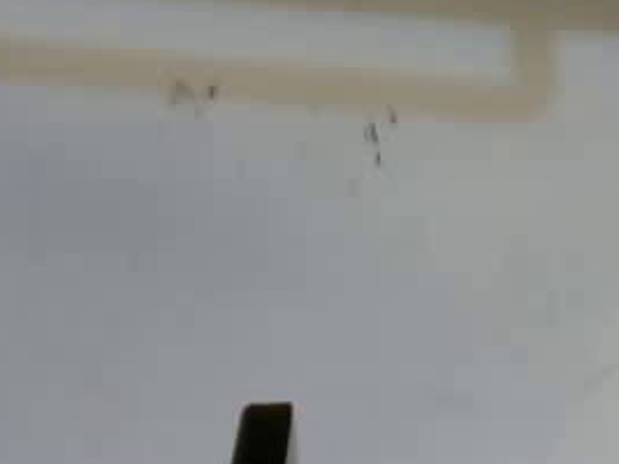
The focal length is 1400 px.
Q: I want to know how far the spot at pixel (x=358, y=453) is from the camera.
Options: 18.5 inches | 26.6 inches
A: 18.5 inches
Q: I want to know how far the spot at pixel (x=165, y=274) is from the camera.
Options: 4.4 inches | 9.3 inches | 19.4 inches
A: 19.4 inches
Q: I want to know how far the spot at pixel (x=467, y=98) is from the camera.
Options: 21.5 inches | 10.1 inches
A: 21.5 inches
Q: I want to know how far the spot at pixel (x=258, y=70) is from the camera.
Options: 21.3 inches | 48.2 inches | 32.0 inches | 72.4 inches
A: 21.3 inches
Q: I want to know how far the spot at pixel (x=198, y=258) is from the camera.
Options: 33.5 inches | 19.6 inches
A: 19.6 inches
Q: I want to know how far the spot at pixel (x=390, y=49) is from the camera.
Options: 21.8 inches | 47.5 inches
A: 21.8 inches
